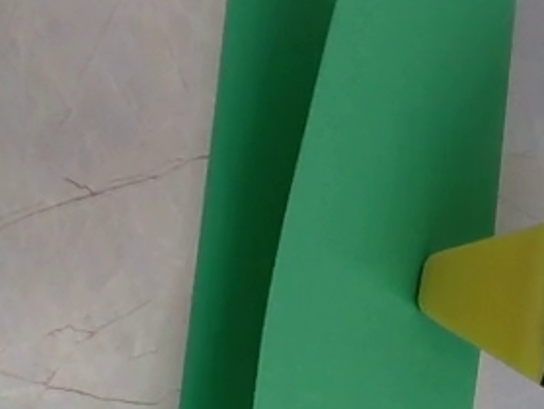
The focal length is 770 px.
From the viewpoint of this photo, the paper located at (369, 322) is 20 centimeters away.
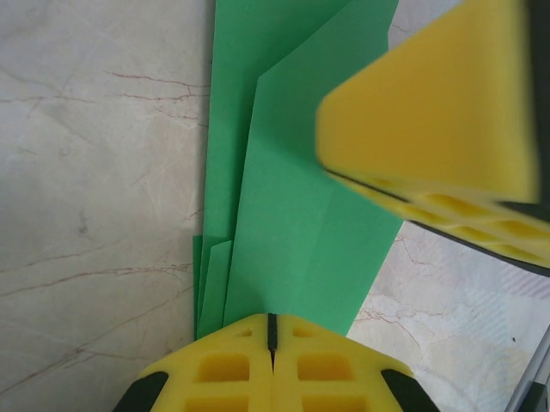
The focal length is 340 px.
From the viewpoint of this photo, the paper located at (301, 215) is 10 centimeters away.
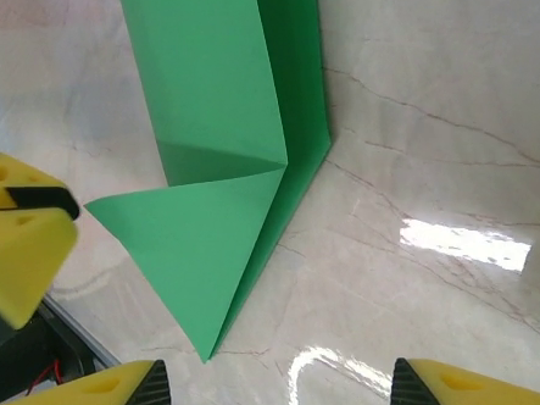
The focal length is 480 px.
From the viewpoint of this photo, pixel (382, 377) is 14 centimeters away.
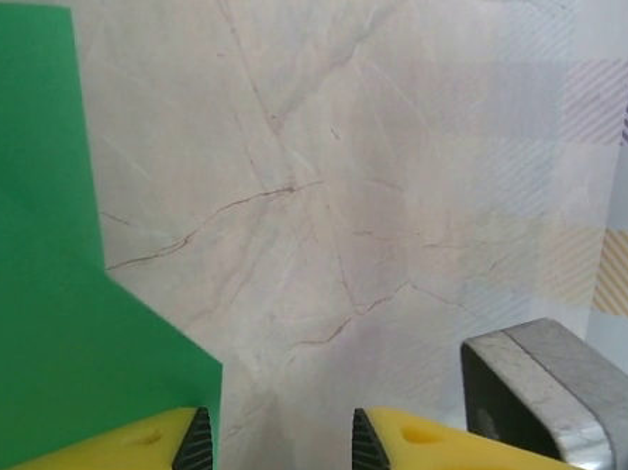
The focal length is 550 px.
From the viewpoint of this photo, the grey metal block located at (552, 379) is 12 centimeters away.
